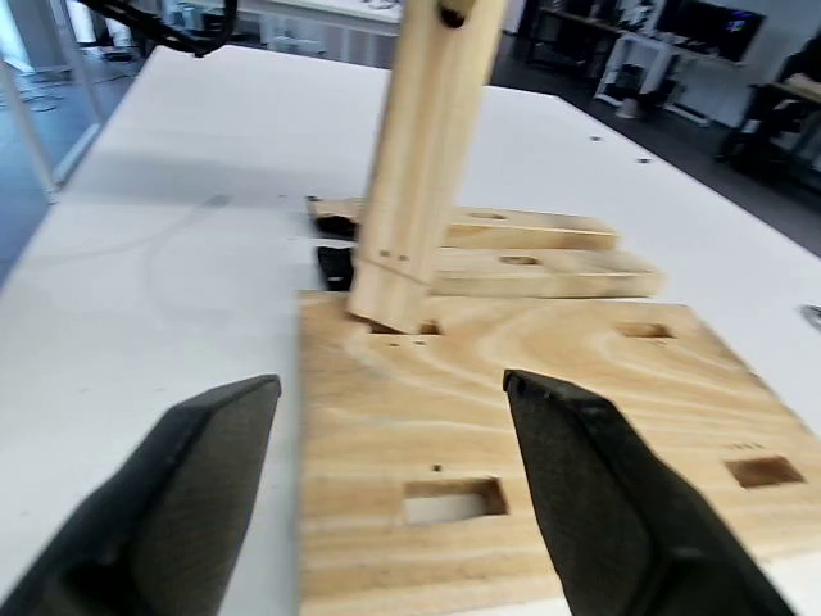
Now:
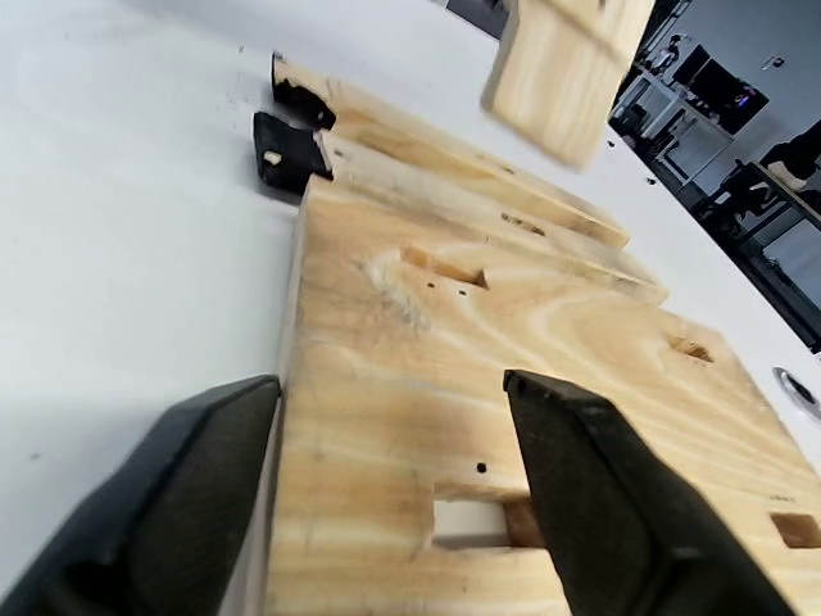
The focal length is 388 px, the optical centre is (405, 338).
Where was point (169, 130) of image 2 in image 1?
[256, 278]
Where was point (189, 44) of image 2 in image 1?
[245, 207]
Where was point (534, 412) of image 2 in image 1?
on the gripper
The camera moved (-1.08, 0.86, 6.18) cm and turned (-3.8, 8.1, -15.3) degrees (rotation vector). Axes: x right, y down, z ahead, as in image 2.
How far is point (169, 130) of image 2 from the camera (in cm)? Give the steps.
In image 1: (256, 278)
Lens distortion: small
Corrected for the turn = (256, 278) rotated by (3.8, -8.1, 15.3) degrees = (214, 199)
Parallax in y = 199 − 130 = 69 px
Pixels from centre = 199 − 338 = -139 px
Depth = (focal length × move down − pixels from centre × move ahead) / parallax = (388 × 0.86 − (-139) × 6.18) / 69 = (333.68 − (-859.02)) / 69 = 1192.7 / 69 = 17.3 cm
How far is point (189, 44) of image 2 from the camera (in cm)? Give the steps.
In image 1: (245, 207)
Lens distortion: small
Corrected for the turn = (245, 207) rotated by (3.8, -8.1, 15.3) degrees = (220, 119)
Parallax in y = 119 − 44 = 75 px
Pixels from centre = 119 − 338 = -219 px
Depth = (focal length × move down − pixels from centre × move ahead) / parallax = (388 × 0.86 − (-219) × 6.18) / 75 = (333.68 − (-1353.42)) / 75 = 1687.1 / 75 = 22.5 cm
